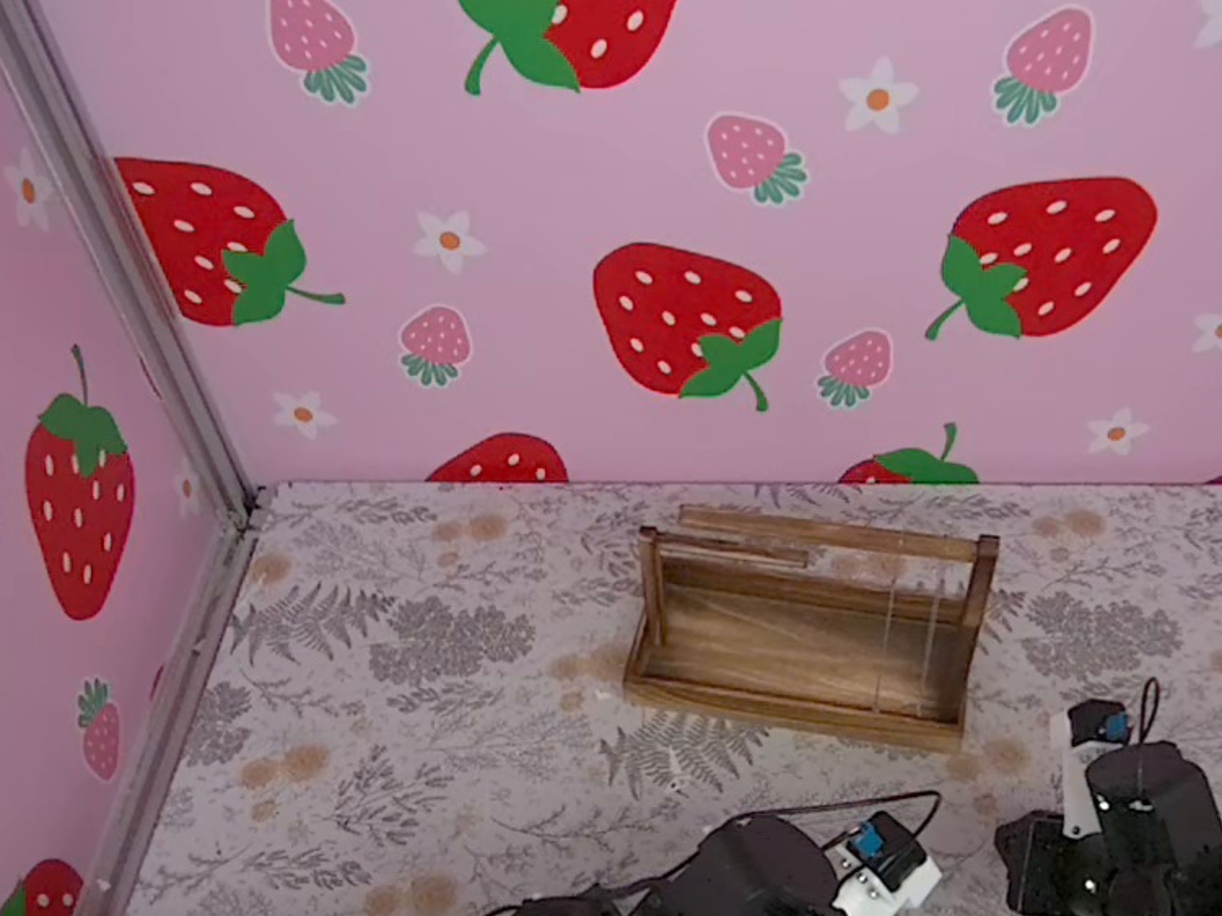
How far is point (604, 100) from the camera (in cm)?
95.3
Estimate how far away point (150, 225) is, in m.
1.027
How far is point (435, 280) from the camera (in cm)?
108.0
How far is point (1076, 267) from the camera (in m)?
1.072
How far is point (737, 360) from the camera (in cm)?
115.2
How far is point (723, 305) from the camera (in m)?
1.110
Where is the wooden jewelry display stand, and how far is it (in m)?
(749, 612), 1.134 m
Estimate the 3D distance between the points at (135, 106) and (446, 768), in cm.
59.3
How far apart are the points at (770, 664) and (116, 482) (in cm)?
61.2
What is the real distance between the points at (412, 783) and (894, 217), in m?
0.645
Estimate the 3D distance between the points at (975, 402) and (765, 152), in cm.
34.2
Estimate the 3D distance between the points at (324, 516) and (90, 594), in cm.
25.8
